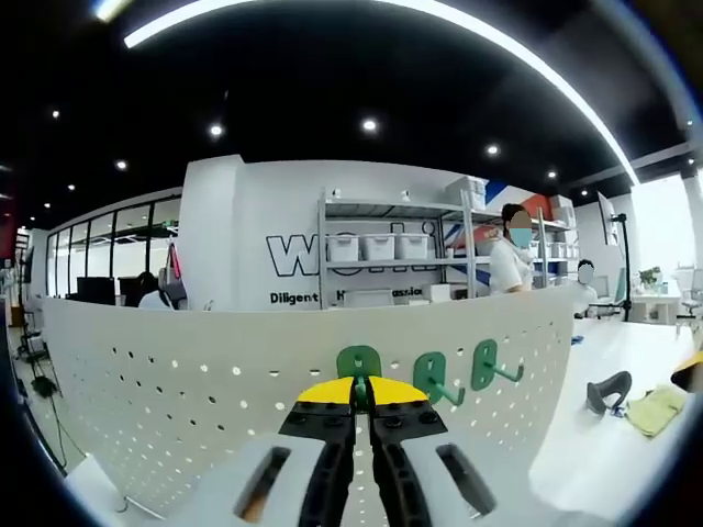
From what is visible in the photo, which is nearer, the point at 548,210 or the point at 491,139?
the point at 491,139

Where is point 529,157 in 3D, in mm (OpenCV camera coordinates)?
(2714, -1751, 2574)

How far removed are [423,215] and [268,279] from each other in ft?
6.218

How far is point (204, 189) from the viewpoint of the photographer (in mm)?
2071

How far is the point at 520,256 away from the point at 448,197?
5.703ft

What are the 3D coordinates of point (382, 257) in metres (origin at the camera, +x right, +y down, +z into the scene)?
(0.232, -0.105, 2.099)

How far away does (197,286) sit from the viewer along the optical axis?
6.636 ft

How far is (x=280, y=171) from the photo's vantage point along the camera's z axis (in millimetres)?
2503

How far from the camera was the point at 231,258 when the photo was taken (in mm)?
2148

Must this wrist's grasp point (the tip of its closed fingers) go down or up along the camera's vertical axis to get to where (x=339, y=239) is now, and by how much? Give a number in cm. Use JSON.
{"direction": "up", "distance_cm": 30.6}

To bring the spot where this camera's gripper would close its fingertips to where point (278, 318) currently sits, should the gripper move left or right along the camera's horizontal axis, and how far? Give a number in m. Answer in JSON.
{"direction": "left", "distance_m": 0.044}

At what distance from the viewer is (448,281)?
9.069 ft

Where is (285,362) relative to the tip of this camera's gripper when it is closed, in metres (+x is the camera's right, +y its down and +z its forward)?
(-0.041, 0.007, 0.005)

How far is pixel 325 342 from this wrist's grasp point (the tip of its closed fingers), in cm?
2.0

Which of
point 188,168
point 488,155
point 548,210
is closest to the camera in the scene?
point 188,168

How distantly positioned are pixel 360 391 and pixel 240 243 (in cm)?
264.8

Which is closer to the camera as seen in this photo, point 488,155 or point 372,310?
point 372,310

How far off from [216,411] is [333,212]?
7.418 feet

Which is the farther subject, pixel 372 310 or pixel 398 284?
pixel 398 284

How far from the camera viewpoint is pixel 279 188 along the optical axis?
2.487 meters

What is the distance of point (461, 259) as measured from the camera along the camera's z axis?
2194 millimetres

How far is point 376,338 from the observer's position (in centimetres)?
13.9

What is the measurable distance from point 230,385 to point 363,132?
291.7cm

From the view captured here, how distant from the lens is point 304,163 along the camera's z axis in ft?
8.400

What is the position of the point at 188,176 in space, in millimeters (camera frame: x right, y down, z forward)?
(-1983, -1090, 2032)

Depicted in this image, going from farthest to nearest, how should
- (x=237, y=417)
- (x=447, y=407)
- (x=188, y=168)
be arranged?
(x=188, y=168), (x=447, y=407), (x=237, y=417)

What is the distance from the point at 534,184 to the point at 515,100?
2.369 m
